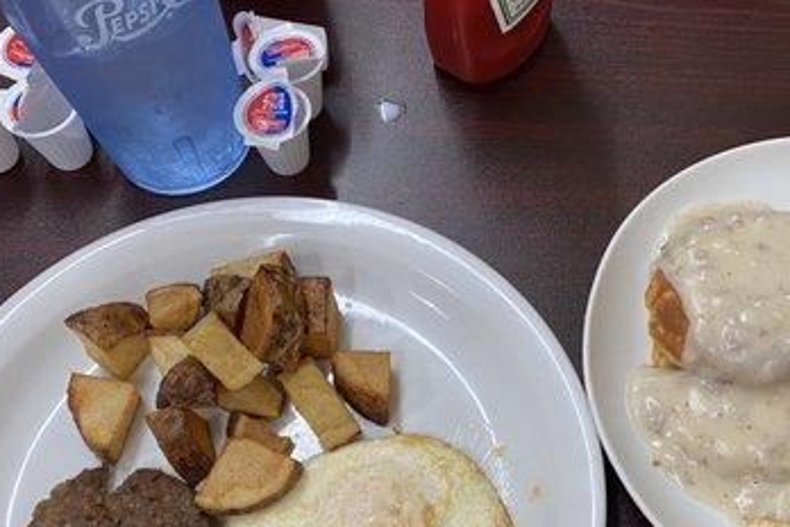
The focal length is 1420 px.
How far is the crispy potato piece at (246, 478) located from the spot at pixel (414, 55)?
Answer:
From the crispy potato piece at (246, 478) to the spot at pixel (414, 55) it is 226 millimeters.
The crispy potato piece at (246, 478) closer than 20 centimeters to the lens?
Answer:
nope
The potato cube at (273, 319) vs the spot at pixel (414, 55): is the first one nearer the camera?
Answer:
yep
